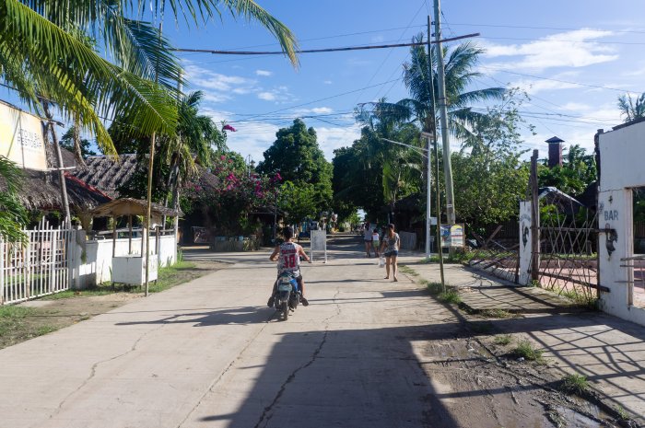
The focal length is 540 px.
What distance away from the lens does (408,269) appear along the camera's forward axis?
19438 mm

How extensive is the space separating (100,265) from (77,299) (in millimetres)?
2389

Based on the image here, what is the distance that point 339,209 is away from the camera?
190ft

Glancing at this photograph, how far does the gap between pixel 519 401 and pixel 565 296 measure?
6447 millimetres

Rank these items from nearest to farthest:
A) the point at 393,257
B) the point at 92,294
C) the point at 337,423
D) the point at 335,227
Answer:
1. the point at 337,423
2. the point at 92,294
3. the point at 393,257
4. the point at 335,227

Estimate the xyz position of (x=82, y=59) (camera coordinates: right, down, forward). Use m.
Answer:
(-2.90, -1.87, 6.57)

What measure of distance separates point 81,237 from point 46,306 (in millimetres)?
2835

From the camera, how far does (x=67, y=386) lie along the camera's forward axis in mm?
5773

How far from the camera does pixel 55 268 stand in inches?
489

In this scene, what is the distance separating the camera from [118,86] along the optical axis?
7051 mm

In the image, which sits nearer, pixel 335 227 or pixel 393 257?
pixel 393 257

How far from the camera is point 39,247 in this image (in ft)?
38.2

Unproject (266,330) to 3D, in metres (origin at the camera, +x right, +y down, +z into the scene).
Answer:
(-0.89, 1.86, 8.63)

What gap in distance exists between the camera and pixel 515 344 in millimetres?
7520

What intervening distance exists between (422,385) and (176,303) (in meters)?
7.07

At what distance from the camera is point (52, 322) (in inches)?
368

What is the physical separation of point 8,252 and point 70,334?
3.29 m

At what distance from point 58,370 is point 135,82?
3.72 metres

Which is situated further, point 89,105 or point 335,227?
point 335,227

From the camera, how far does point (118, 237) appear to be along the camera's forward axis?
18.1 m

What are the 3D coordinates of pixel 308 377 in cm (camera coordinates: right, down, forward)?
(-16, 184, 609)

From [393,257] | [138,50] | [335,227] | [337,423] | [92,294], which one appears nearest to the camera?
[337,423]

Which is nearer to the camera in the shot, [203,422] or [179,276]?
[203,422]
